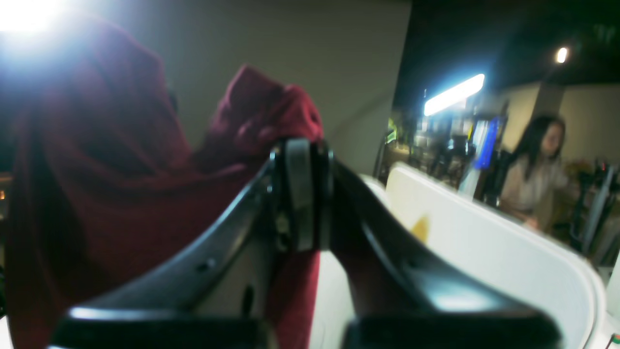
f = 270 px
Estimate the true distance between the spot at pixel (323, 39) and the spot at pixel (499, 279). -> approx. 7.6 feet
Could you estimate how far the spot at pixel (359, 30) is from the camera? -> approx. 7.7 feet
Please give distance of the spot at pixel (434, 16) from the spot at pixel (354, 157). -> approx. 5.3 feet
dist the spot at pixel (419, 32) to the spot at pixel (359, 30)? -> approx. 2.4 feet
